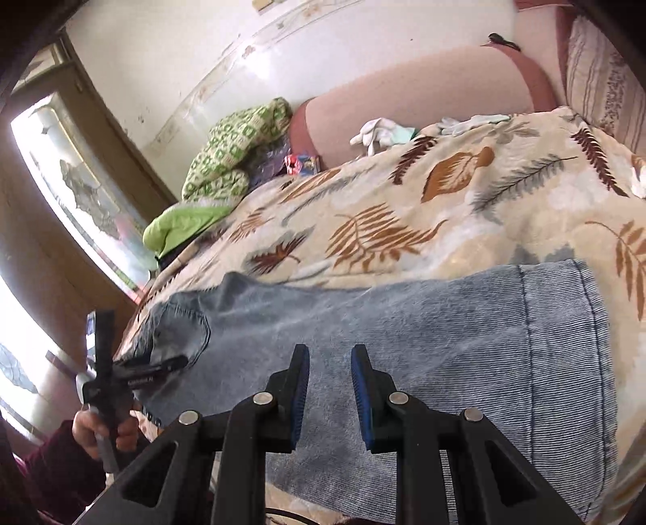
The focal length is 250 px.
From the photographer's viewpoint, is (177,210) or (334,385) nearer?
(334,385)

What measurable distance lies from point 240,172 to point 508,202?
74.3 cm

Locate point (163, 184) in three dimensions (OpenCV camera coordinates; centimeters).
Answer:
(-91.7, -56.2, 107.8)

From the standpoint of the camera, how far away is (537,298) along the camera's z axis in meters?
0.123

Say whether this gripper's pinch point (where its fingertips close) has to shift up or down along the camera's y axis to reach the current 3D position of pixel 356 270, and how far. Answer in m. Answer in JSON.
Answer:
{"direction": "up", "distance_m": 0.052}

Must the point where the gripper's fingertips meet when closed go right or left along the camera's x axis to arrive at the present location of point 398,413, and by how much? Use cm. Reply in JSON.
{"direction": "right", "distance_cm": 2.1}

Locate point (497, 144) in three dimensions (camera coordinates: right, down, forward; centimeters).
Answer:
(29.5, -24.4, 30.5)

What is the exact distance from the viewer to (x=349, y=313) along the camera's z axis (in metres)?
0.201

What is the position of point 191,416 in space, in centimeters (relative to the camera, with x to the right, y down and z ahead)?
(-4.4, 4.2, 6.3)

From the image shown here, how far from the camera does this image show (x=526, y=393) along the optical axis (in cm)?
9.7

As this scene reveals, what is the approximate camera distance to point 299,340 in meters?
0.208

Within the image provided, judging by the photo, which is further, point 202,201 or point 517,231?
point 202,201

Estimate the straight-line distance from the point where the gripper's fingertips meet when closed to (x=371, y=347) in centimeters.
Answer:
5.6

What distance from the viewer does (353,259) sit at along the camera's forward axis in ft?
0.923

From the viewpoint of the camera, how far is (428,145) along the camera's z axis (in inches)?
16.26

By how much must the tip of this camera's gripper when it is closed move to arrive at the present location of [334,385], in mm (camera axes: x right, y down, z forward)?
(3, 36, 41)

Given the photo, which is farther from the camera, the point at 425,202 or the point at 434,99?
the point at 434,99

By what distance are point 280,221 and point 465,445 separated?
0.494m

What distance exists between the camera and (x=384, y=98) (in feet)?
1.592

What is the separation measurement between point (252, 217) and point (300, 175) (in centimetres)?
19.7

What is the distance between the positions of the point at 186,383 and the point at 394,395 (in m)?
0.276

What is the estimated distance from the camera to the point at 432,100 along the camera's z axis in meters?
0.440

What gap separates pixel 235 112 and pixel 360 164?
669 millimetres

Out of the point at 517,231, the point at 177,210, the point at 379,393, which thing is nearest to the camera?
the point at 379,393

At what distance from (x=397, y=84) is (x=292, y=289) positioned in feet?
1.916

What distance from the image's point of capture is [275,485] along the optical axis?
131mm

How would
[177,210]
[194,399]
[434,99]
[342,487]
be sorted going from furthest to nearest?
[177,210], [434,99], [194,399], [342,487]
